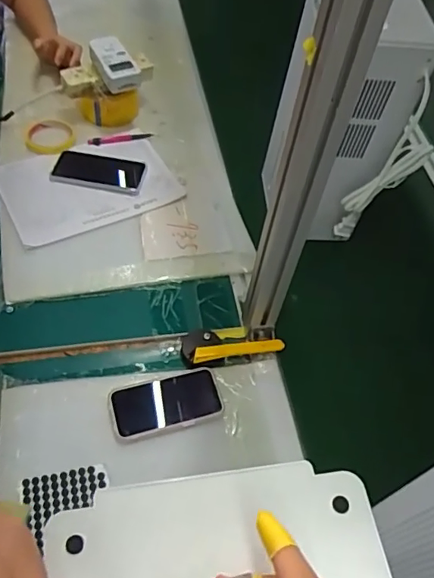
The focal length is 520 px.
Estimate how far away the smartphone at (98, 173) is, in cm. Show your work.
Opposite edges: (54, 165), (142, 180)
Actual size across the line of sight ≈ 16.2 cm
Size in the image = sqrt((142 - 54)^2 + (180 - 165)^2) = 89 px
Distance = focal length * actual size / size in the image = 520 * 16.2 / 89 = 94.7 cm
